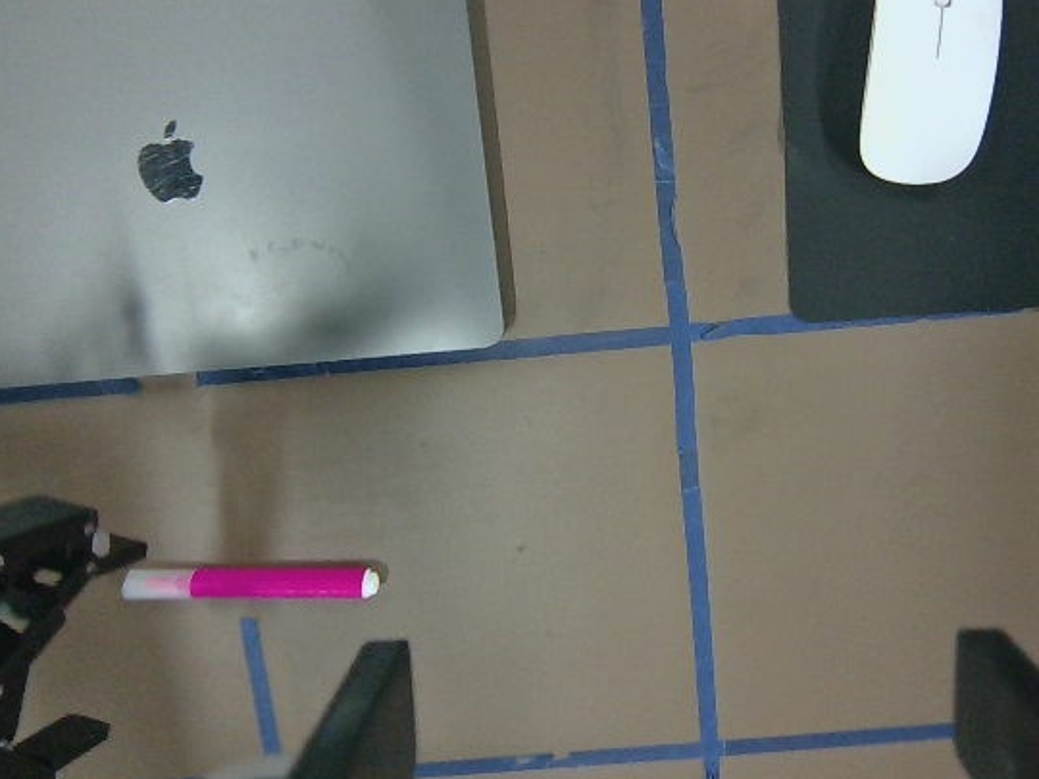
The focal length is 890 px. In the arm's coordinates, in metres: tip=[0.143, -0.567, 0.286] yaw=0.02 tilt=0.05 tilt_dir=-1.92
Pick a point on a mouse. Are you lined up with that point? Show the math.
Mouse: at (936, 43)
Going straight down, the gripper lands at: (648, 366)
Error right in the picture ≈ 0.131 m
Error up in the picture ≈ 0.151 m
Picture right, in the arm's axes = (cos(yaw), sin(yaw)) = (cos(0.02), sin(0.02)) = (1.000, 0.020)
Picture up, in the arm's axes = (-sin(yaw), cos(yaw)) = (-0.020, 1.000)
Move = error right · picture right + error up · picture up = 0.131 · (1.000, 0.020) + 0.151 · (-0.020, 1.000) = (0.128, 0.154) m
Target = tip + move = (0.143, -0.567) + (0.128, 0.154) = (0.271, -0.413) m
Distance to move = √(0.128² + 0.154²) = 0.200 m
Lined up (within 0.02 m)? 0.200 ≥ 0.02, so no
